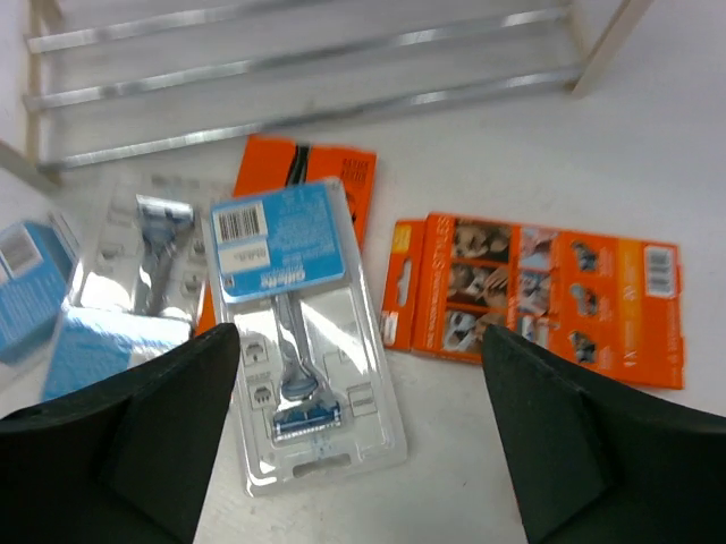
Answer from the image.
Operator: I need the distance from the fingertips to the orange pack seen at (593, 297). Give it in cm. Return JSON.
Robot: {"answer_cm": 21.5}
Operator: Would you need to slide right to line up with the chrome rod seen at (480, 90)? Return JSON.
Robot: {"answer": true}
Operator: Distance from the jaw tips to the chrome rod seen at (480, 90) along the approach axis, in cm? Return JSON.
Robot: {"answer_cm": 27.1}
